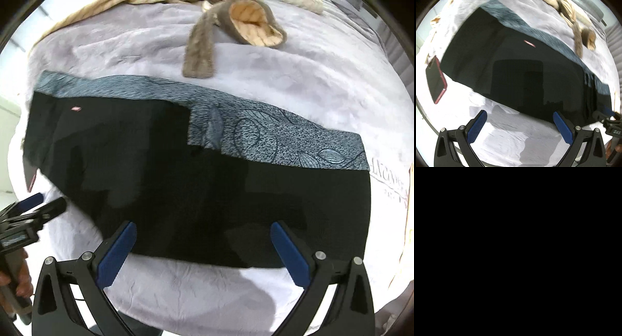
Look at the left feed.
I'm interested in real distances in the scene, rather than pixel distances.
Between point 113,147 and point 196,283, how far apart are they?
0.580 feet

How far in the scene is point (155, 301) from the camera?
13.4 centimetres

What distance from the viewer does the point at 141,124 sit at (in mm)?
166

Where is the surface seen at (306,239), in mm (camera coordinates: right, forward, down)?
(103, 126, 64)

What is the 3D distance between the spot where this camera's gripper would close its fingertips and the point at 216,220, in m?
0.017

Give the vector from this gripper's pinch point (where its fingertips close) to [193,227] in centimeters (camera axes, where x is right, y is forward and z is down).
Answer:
(-1.1, 1.3, 1.2)

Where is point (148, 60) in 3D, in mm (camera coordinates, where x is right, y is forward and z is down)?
(-82, 178, -170)

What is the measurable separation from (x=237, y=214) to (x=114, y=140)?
0.160m

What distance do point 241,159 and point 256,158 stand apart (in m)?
0.016

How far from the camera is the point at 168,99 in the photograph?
0.563ft

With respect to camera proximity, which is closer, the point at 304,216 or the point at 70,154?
the point at 304,216

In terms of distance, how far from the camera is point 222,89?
0.572ft

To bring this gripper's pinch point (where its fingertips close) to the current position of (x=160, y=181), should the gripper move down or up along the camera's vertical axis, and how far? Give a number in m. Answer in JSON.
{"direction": "up", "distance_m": 0.030}

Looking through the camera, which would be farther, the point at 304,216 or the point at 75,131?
the point at 75,131

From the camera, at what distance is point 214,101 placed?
0.165 metres

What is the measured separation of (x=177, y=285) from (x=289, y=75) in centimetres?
28.6

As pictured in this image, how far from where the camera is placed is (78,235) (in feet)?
0.497

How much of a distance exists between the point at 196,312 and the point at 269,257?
10.2 cm

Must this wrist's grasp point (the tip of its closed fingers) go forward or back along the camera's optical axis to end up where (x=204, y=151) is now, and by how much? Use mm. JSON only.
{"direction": "forward", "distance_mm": 27}

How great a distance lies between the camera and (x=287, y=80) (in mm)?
161

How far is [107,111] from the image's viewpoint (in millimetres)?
175

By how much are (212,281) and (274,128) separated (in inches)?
6.78

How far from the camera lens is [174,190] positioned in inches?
5.93

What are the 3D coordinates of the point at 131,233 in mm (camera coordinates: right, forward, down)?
(-55, 106, 44)
